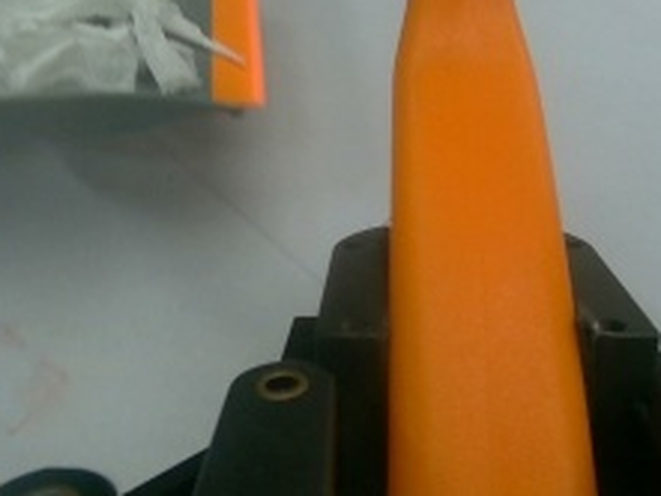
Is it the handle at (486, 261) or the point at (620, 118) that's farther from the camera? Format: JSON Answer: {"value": "point at (620, 118)"}
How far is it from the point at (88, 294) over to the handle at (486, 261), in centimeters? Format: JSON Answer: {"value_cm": 20.4}
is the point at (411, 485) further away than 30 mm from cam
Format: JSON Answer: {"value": true}
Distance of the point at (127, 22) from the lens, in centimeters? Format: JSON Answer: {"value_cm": 24.8}
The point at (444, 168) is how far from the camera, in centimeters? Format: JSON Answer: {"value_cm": 9.0}
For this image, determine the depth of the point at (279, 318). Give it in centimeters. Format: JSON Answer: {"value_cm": 23.2}
